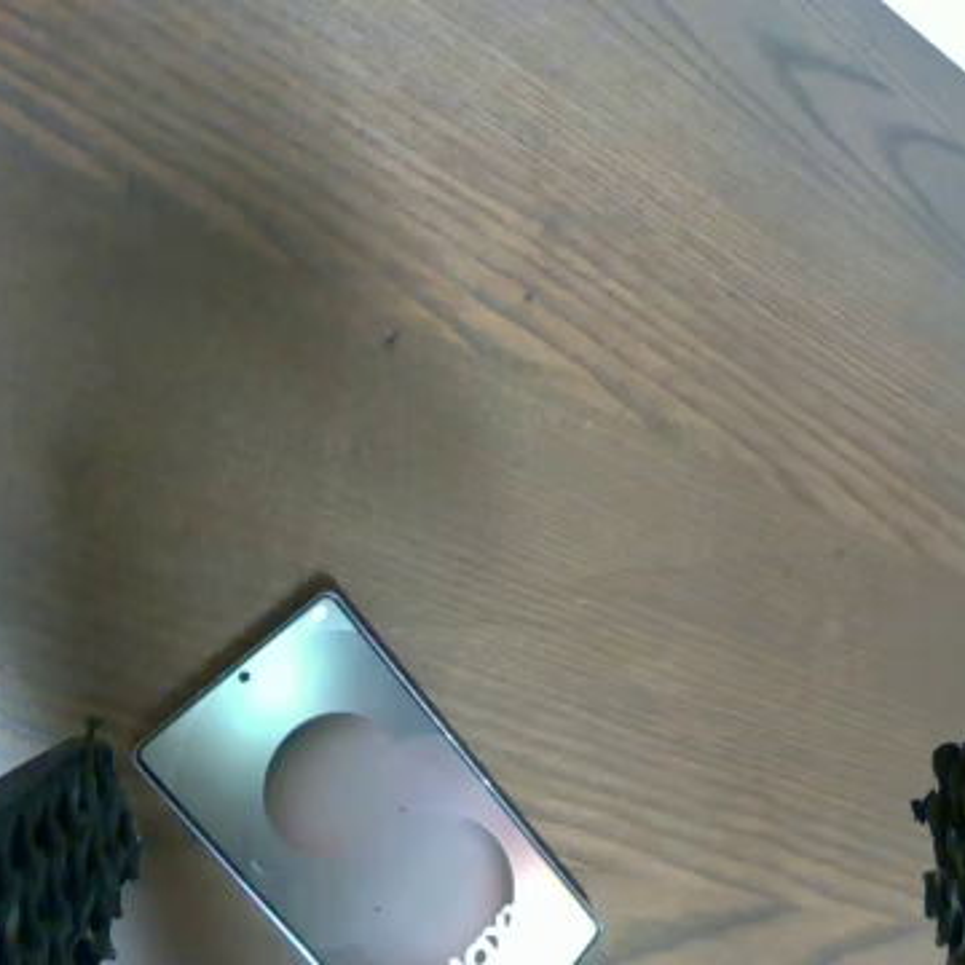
Which direction and how far sideways to align the fingertips with the phone located at x=325, y=786? I need it in mm. Format: JSON Count right as positive.
=> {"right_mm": -74}
How far forward until the jaws are level with the phone located at x=325, y=786? I need it in mm. Format: JSON
=> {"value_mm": 144}
